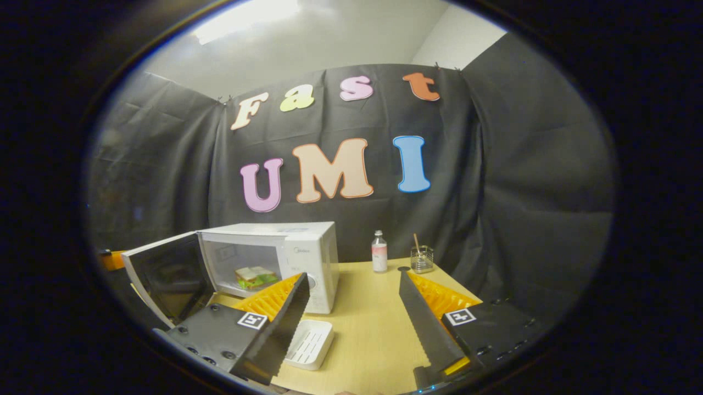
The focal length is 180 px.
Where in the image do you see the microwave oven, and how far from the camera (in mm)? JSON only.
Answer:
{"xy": [285, 258], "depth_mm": 344}

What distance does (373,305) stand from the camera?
409 mm

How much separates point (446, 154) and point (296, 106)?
86.3 cm

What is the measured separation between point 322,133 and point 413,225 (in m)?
0.673

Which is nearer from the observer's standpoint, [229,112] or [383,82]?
[383,82]

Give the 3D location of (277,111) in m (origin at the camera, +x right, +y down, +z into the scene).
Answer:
(-0.453, -0.615, 0.859)

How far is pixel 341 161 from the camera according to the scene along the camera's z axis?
795 millimetres

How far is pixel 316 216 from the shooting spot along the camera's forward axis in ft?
2.661

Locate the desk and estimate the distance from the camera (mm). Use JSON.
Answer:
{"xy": [373, 318], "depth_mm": 347}

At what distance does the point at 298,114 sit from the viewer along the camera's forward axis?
0.843 meters

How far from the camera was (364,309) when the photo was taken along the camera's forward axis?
393 millimetres

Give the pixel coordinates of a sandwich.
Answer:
[255,276]

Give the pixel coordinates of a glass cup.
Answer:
(422, 259)

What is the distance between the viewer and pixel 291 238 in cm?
34.9

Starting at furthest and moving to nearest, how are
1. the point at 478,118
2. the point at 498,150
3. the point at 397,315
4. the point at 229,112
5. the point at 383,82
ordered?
the point at 229,112 → the point at 383,82 → the point at 478,118 → the point at 498,150 → the point at 397,315

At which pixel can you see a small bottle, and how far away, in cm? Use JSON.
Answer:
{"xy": [379, 258], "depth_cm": 65.1}

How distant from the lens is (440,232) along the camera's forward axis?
0.767 meters

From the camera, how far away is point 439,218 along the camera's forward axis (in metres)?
0.753

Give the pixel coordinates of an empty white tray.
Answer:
(310, 343)

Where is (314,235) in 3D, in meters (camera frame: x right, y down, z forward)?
(-0.083, 0.082, 0.369)

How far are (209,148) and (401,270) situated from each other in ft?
4.615

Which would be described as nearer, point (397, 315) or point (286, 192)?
point (397, 315)

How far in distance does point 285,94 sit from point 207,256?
3.556 feet
